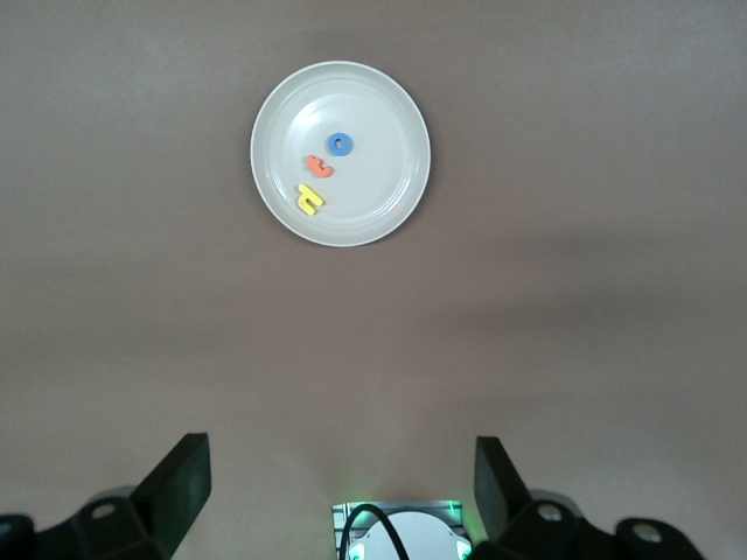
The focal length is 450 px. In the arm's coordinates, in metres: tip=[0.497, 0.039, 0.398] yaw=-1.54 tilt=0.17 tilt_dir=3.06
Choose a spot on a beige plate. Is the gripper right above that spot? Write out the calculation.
Beige plate: at (374, 223)
Spot straight below the gripper: (370, 240)
Gap right in the image ~ 0.005 m
Gap up in the image ~ 0.018 m
Image right, in the arm's axes = (cos(yaw), sin(yaw)) = (cos(-1.54), sin(-1.54)) = (0.031, -1.000)
Image up, in the arm's axes = (-sin(yaw), cos(yaw)) = (1.000, 0.031)
Move = gap right * image right + gap up * image up = 0.005 * (0.031, -1.000) + 0.018 * (1.000, 0.031) = (0.018, -0.004) m
Target = tip + move = (0.497, 0.039) + (0.018, -0.004) = (0.515, 0.035) m
Distance to move = sqrt(0.018**2 + (-0.004)**2) = 0.018 m
Lined up (within 0.02 m)? 0.018 < 0.02, so yes
